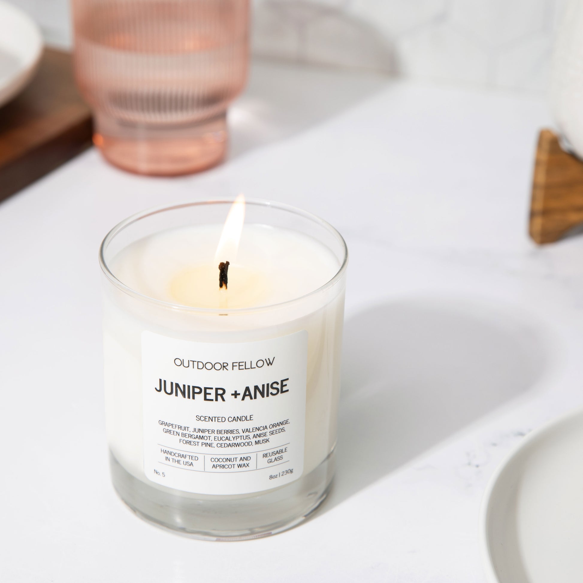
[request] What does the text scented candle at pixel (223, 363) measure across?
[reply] 0.077m
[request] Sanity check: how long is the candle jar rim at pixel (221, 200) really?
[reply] 0.083m
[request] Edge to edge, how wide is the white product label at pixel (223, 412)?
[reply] 0.052m
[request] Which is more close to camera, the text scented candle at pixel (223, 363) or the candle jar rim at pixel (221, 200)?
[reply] the text scented candle
